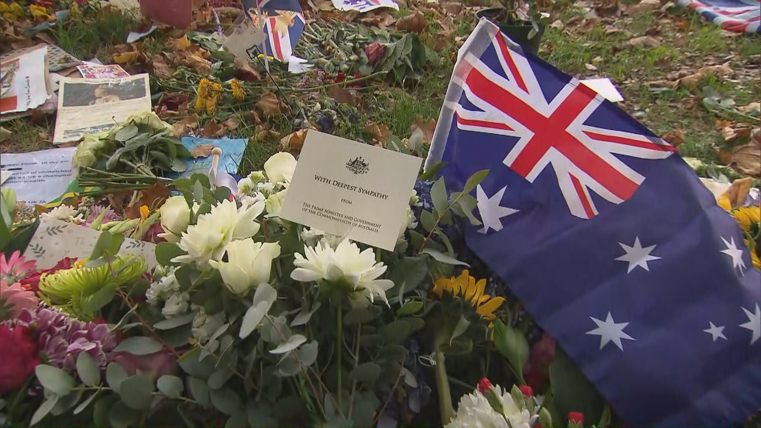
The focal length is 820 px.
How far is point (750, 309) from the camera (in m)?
0.973
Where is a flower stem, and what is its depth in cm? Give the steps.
Location: (339, 351)
Endpoints: (339, 300), (339, 410)
Size in pixels = 410 − 300 = 110 px
Physical size ≈ 11.6 cm
Depth = focal length × physical size / size in pixels = 820 × 11.6 / 110 = 86.5 cm
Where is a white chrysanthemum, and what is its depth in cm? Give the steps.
Location: (344, 270)
Endpoints: (295, 255), (392, 284)
Size in pixels = √((392 − 295)² + (284 − 255)²) = 101 px
Physical size ≈ 10.3 cm
Depth = focal length × physical size / size in pixels = 820 × 10.3 / 101 = 83.6 cm
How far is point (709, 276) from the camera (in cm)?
98.2
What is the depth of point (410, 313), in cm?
91.4
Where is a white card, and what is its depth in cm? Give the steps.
Location: (352, 189)
Endpoints: (294, 178), (408, 201)
Size in pixels = √((408 − 294)² + (201 − 178)²) = 116 px
Physical size ≈ 13.3 cm
Depth = focal length × physical size / size in pixels = 820 × 13.3 / 116 = 94.0 cm
